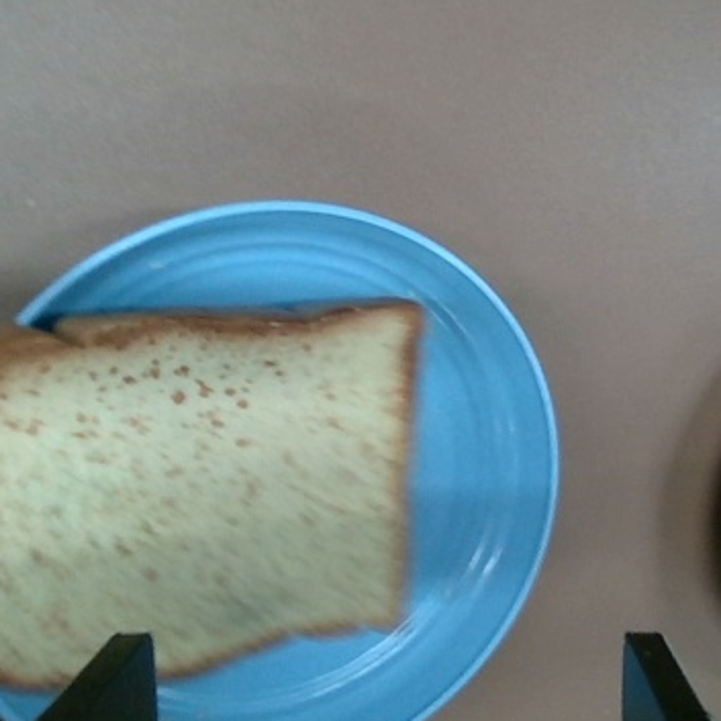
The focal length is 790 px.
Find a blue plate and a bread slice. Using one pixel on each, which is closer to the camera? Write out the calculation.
Blue plate: pixel (293, 713), depth ≈ 28.1 cm
Bread slice: pixel (186, 478), depth ≈ 22.1 cm
Compare the depths: 22.1 < 28.1
Closer: bread slice
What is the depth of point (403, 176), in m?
0.277
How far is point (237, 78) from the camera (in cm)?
24.9
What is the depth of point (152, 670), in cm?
15.0
